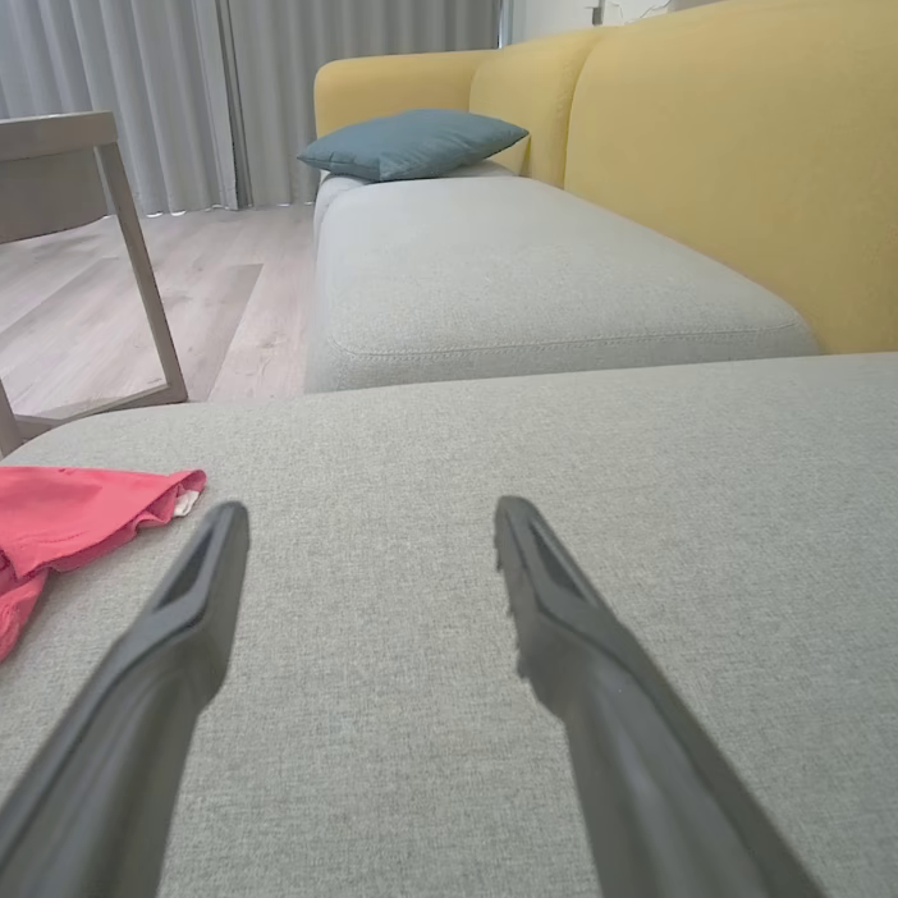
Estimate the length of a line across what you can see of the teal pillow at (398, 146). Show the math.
Actual size ≈ 64.2 cm
Edges: (300, 159), (526, 130)
Apparent size = √((526 - 300)² + (159 - 130)²) = 228 px
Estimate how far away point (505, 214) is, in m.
1.059
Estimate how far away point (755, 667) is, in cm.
23.1
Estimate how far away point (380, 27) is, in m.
3.208
